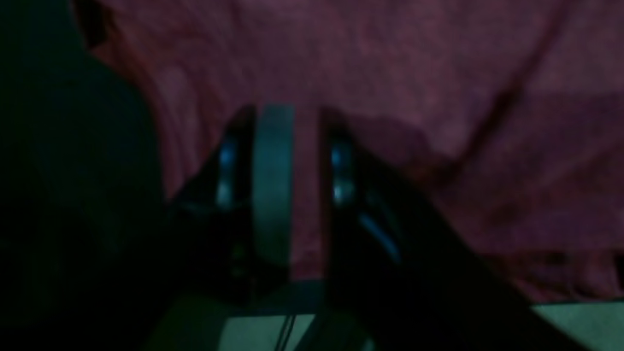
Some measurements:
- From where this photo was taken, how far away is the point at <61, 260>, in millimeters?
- about 307 mm
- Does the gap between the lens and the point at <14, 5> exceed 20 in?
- no
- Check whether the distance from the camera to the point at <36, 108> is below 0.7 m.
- yes
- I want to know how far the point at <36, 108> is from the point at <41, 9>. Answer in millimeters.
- about 59 mm
